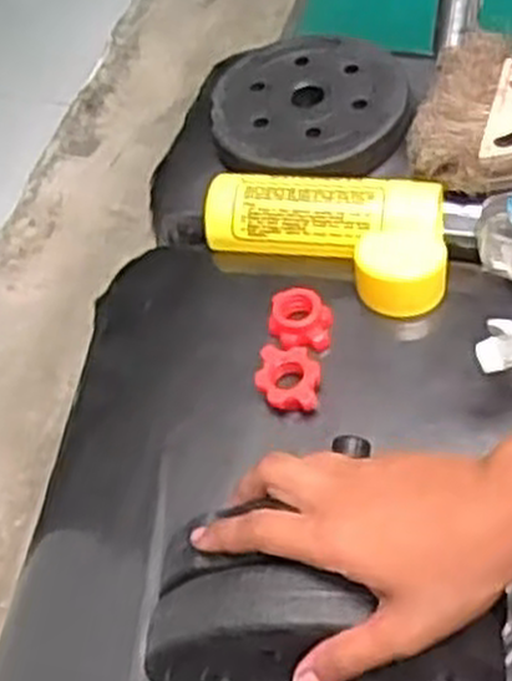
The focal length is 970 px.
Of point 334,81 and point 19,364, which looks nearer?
point 334,81

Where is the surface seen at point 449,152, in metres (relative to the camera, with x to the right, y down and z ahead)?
(0.148, -0.144, 0.722)

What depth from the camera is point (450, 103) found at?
756 mm

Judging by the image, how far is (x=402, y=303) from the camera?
66.3 centimetres

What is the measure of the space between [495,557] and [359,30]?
1.41 metres

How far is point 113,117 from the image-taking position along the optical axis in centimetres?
166.3

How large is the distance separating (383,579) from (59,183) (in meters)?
1.30

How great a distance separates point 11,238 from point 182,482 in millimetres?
1000

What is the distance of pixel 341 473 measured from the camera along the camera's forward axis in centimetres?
44.3

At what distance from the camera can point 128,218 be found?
5.036 ft

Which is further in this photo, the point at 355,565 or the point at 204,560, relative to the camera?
the point at 204,560

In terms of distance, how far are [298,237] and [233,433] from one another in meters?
0.16

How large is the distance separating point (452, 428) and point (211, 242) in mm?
247

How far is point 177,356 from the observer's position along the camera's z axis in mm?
692

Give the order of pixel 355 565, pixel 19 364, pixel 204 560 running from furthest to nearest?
pixel 19 364
pixel 204 560
pixel 355 565

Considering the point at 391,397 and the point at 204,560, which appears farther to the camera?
the point at 391,397

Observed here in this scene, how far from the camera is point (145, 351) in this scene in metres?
0.71

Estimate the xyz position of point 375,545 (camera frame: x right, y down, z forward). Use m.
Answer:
(0.050, 0.084, 0.411)

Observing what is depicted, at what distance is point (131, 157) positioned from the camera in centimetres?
160.7

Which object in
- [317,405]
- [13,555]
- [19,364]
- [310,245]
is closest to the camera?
[317,405]

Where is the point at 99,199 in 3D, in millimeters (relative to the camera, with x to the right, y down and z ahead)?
(-254, -229, 1569)

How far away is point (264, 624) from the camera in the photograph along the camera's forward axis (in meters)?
0.44

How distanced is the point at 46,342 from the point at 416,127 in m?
0.83
